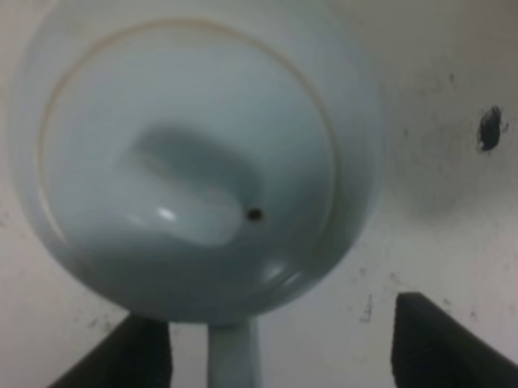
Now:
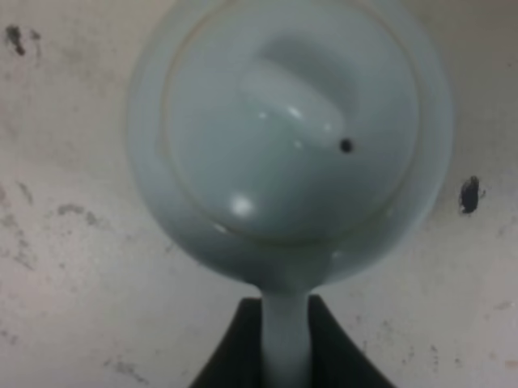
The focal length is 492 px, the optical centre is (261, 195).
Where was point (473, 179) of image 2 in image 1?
[494, 109]
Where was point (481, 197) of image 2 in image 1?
[503, 131]
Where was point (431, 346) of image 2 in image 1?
[444, 299]
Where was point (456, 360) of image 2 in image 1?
[472, 313]
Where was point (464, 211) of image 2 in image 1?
[484, 148]
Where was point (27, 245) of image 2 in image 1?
out of view
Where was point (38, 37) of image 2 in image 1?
out of view
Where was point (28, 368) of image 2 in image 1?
[11, 330]
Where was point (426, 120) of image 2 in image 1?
[439, 42]
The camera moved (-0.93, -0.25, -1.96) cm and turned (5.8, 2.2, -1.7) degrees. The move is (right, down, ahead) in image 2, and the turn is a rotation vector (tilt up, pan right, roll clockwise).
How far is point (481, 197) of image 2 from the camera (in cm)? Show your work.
Match in image 1: (503, 131)
Lens distortion: small
With the camera's turn undone = (503, 131) rotated by (-5.8, -2.2, 1.7) degrees = (479, 189)
Shift in y = 189 - 197 = -8 px, too small to triangulate
Depth by eye ≈ 17.4 cm
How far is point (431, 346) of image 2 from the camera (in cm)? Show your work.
Match in image 1: (444, 299)
Lens distortion: small
With the camera's turn undone = (444, 299) rotated by (-5.8, -2.2, 1.7) degrees = (424, 356)
Shift in y = 356 - 346 = 10 px
Pixels from centre = 356 - 195 = 161 px
Depth = (focal length · move down - pixels from centre · move ahead) / shift = (492 · (-0.25) - 161 · (-1.96)) / 10 = (-123 - (-315.56)) / 10 = 192.56 / 10 = 19.3 cm
